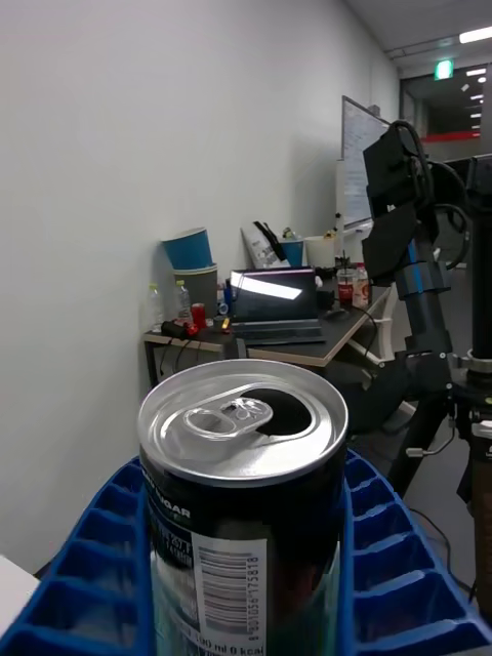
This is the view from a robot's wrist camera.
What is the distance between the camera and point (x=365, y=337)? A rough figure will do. I'd say 204 cm.
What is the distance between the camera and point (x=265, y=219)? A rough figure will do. I'd say 253 cm.
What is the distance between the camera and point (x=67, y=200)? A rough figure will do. I'd say 132 cm.
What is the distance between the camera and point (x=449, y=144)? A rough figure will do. I'd say 591 cm.
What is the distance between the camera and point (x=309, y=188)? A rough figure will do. I'd say 305 cm.
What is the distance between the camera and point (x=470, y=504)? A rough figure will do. I'd say 53 cm.
